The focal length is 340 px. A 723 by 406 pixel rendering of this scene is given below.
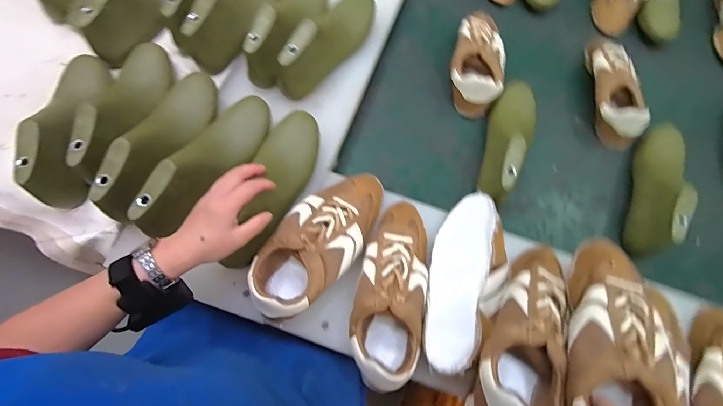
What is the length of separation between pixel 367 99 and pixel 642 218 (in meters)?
0.503

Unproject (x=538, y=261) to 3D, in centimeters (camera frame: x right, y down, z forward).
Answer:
(22.4, 7.5, 43.5)

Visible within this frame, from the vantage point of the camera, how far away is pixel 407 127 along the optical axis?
0.649m

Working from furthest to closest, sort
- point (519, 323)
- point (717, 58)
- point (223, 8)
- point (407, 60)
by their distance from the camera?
1. point (717, 58)
2. point (407, 60)
3. point (223, 8)
4. point (519, 323)

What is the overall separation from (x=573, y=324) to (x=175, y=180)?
49.5cm

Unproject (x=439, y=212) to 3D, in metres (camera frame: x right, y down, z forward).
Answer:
(0.120, 0.015, 0.533)

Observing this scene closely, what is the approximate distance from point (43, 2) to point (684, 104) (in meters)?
1.219

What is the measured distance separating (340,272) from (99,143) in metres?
0.372

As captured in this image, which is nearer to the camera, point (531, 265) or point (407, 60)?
point (531, 265)

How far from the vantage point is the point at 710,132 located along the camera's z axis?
0.695 meters

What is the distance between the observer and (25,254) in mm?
1266

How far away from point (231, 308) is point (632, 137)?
72.6 centimetres

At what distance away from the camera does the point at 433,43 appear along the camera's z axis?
697mm

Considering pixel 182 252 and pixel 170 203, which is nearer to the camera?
pixel 182 252

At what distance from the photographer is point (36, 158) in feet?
1.441

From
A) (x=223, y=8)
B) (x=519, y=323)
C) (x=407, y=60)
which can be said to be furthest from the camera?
(x=407, y=60)

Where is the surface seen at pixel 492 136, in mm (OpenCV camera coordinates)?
(240, -122, 634)

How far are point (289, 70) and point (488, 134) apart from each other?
0.373 meters

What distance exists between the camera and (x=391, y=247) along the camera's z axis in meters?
0.456

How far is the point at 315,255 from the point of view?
44.0 cm

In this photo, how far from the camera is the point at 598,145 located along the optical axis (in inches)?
25.67

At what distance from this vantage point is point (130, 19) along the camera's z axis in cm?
56.3
